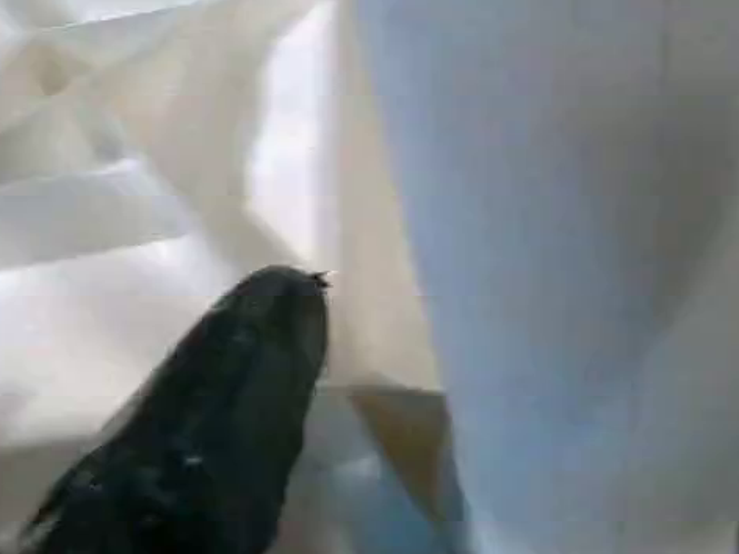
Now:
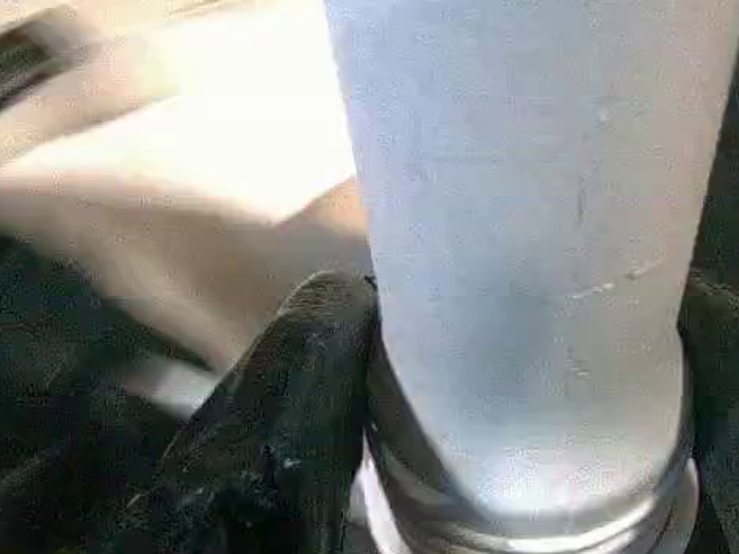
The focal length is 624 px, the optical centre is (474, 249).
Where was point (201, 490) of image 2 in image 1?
on the gripper
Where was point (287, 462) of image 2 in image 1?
on the gripper
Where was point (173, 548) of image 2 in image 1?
on the gripper
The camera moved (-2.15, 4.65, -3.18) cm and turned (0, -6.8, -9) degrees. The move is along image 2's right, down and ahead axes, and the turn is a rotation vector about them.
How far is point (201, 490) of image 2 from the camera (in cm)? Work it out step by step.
In image 1: it moves with the camera, so can't triangulate
Depth by eye ≈ 5.7 cm
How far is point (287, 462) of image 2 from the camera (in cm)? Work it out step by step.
In image 1: it moves with the camera, so can't triangulate
Depth by eye ≈ 6.3 cm
